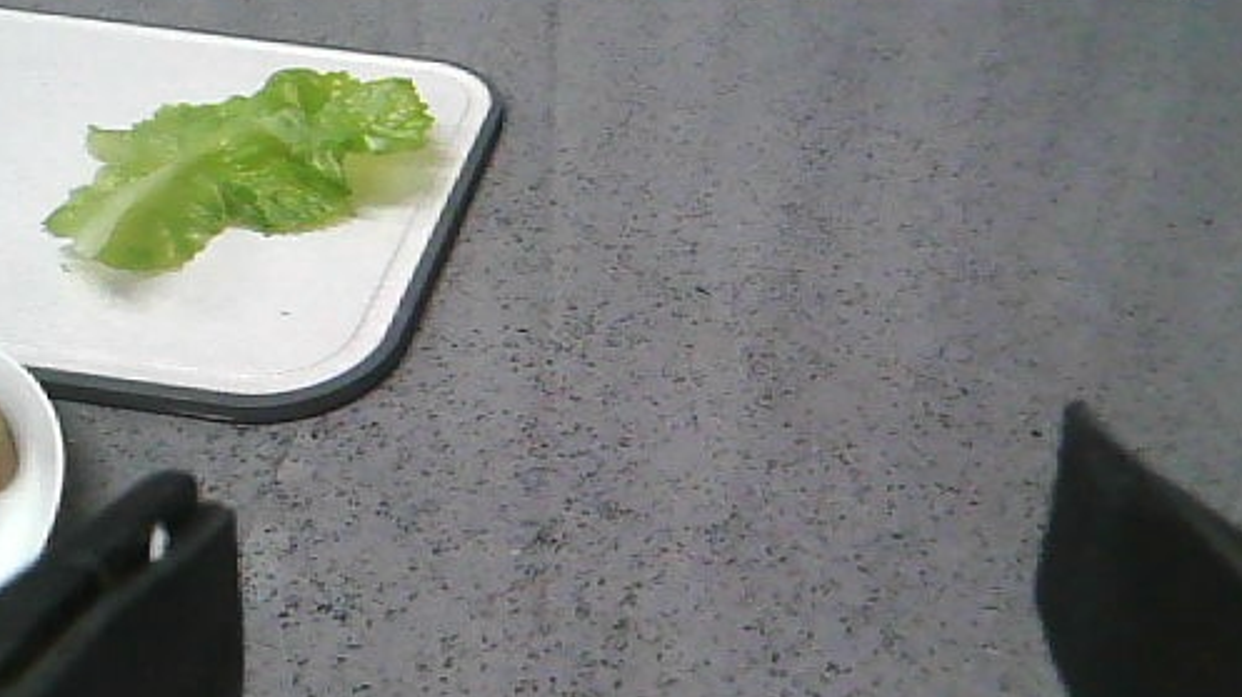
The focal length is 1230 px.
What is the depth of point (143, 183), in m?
0.448
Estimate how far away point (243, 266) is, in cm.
44.9
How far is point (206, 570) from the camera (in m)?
0.108
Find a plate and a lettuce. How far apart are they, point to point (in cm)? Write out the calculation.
Plate: at (8, 535), depth ≈ 33.3 cm
Lettuce: at (258, 161), depth ≈ 47.9 cm
Gap in the image plane ≈ 11.0 cm
Depth gap = 47.9 - 33.3 = 14.6 cm
Total distance = √(gap in the image plane² + depth gap²) = √(11.0² + 14.6²) = 18.3 cm
